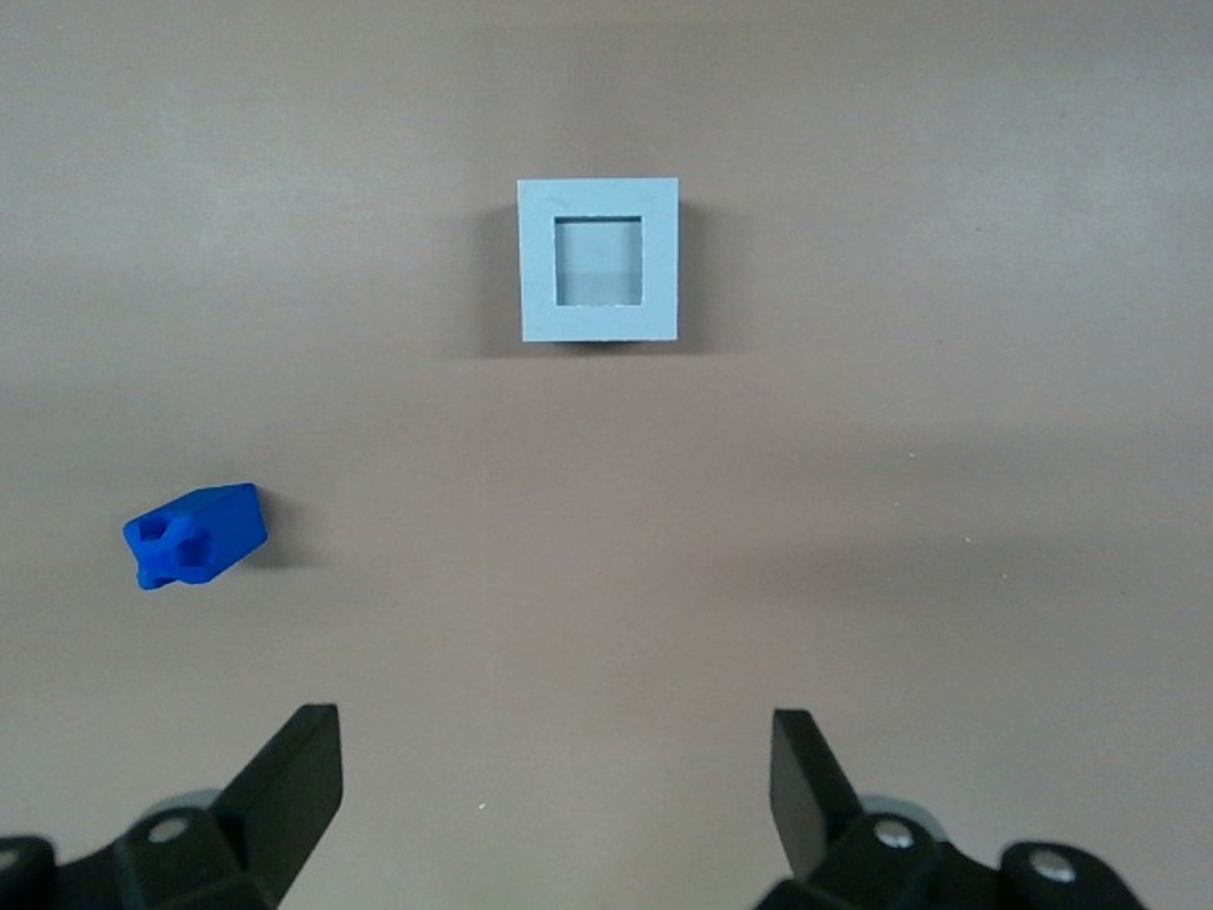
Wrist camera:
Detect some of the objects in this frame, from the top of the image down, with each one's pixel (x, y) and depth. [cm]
1. blue plastic block: [599, 258], 42.7 cm
2. blue plastic block: [194, 537], 46.2 cm

